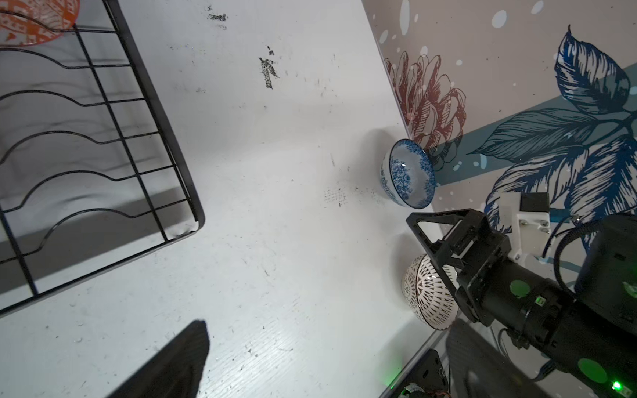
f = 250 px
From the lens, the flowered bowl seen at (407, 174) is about 475 millimeters away.
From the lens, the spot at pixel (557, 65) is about 365 millimeters away.
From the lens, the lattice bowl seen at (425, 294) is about 416 millimeters away.
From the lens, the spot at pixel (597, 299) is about 173 millimeters away.
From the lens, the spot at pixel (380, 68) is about 518 millimeters away.
